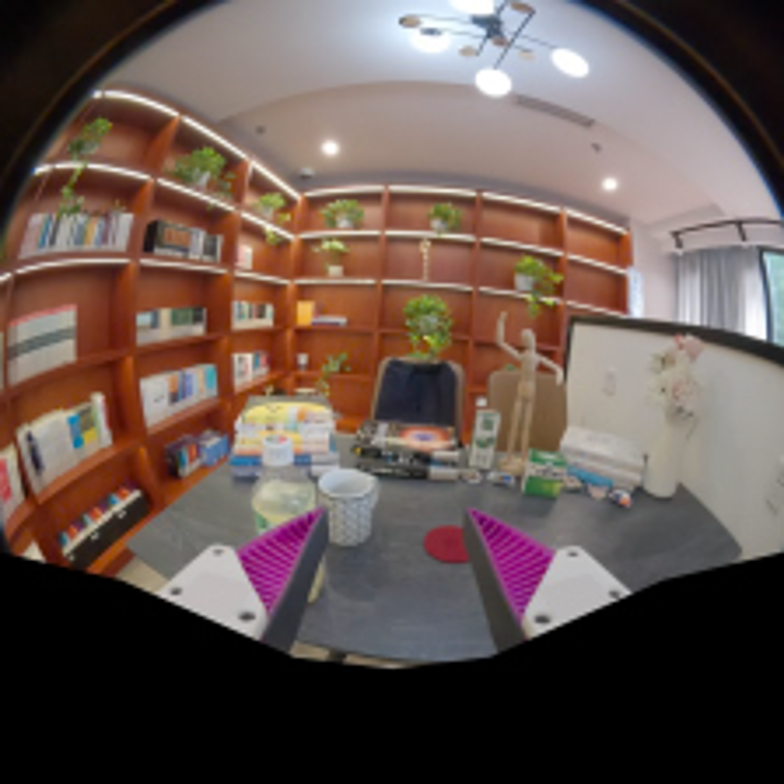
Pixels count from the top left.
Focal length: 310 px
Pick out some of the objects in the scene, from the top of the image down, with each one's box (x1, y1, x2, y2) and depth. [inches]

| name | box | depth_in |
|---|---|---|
| wooden bookshelf | [0, 88, 634, 574] | 103.9 |
| green potted plant | [252, 192, 287, 220] | 78.0 |
| green potted plant | [318, 200, 364, 228] | 93.2 |
| green potted plant | [427, 203, 462, 234] | 90.7 |
| green potted plant | [315, 238, 350, 276] | 96.1 |
| green potted plant | [514, 256, 564, 318] | 86.5 |
| green potted plant | [402, 294, 452, 360] | 95.7 |
| green potted plant | [315, 354, 350, 399] | 109.2 |
| green box | [522, 448, 567, 497] | 21.3 |
| white patterned cup | [318, 469, 378, 546] | 16.3 |
| red round coaster | [424, 525, 469, 564] | 16.6 |

